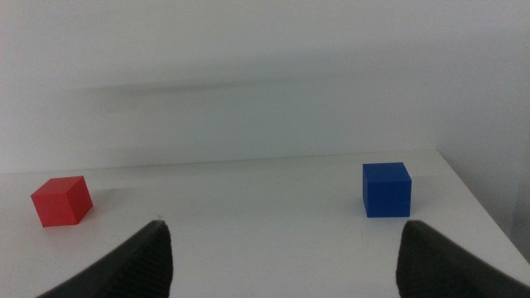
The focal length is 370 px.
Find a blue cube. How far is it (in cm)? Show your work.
Position in the image: (387, 182)
Edges: (387, 163), (387, 216)
Span in the image = 216 − 163 = 53 px
Real span ≈ 6.6 cm
Distance from the camera = focal length × real span / span in the image = 370 × 6.6 / 53 = 46.1 cm
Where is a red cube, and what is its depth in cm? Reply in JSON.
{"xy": [61, 199], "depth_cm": 50.3}
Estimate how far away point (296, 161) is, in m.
0.64
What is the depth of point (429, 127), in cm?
61.8
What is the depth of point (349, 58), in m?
0.59
